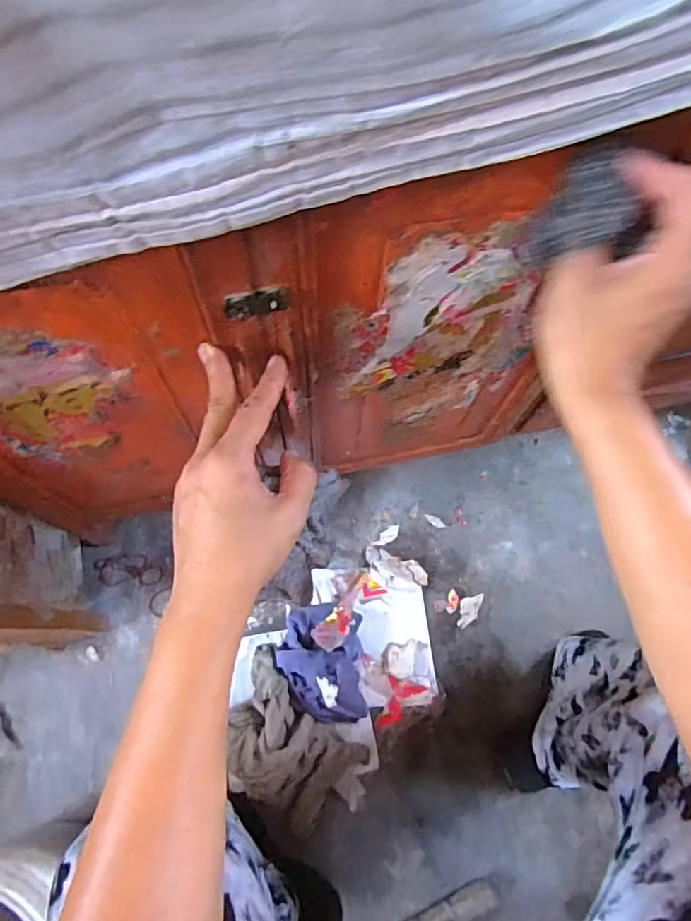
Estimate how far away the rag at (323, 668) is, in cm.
81.7
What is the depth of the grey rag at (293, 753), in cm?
78.2
